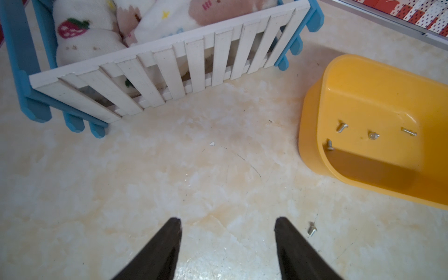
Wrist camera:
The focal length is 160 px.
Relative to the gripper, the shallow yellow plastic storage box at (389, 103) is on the right.
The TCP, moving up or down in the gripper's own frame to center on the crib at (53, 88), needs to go 6.4 cm up.
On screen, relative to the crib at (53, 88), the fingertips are lower.
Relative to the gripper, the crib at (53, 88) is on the left.
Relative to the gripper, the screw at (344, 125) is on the right.
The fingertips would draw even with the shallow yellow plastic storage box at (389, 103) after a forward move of 20.8 cm.
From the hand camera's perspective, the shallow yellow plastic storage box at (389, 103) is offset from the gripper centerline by 1.5 cm up.
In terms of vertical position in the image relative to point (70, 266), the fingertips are further up.
